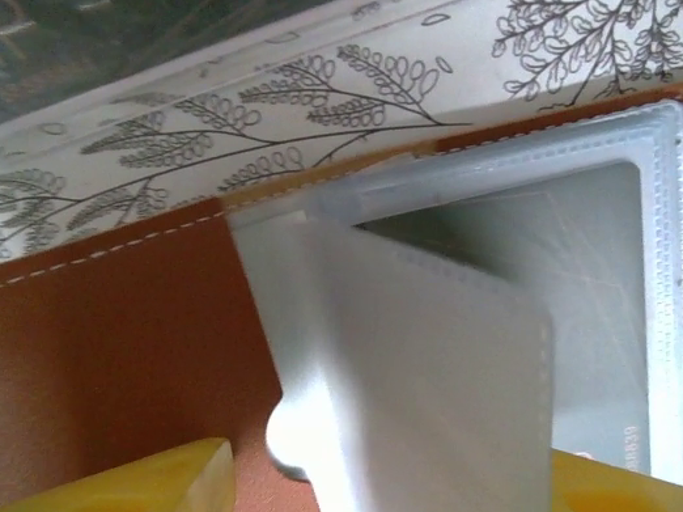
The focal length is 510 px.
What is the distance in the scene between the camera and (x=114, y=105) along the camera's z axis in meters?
0.099

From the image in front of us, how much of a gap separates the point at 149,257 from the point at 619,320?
0.088 metres

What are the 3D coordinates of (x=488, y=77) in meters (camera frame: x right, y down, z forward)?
(0.028, -0.034, 0.097)

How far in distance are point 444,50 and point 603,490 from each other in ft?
0.254

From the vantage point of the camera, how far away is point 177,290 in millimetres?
91

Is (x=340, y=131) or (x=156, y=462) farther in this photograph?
(x=340, y=131)

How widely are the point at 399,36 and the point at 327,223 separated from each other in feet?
0.122

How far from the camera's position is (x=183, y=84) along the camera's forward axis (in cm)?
9.8

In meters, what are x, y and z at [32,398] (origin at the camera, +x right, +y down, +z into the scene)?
(-0.053, 0.024, 0.086)

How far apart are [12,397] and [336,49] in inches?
3.30

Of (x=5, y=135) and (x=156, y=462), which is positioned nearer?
(x=156, y=462)

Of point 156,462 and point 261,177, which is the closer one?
point 156,462

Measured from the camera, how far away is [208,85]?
98 millimetres

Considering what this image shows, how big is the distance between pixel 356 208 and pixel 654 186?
0.054 meters

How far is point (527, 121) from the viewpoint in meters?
0.099

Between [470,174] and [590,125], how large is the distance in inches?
0.97

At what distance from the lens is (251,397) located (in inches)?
3.90

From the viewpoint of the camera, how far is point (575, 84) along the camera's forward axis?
3.82 inches

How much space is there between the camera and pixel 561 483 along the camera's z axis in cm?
6.9

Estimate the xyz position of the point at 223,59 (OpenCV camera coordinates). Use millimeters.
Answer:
(-22, -37, 97)

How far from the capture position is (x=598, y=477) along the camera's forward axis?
0.231 ft
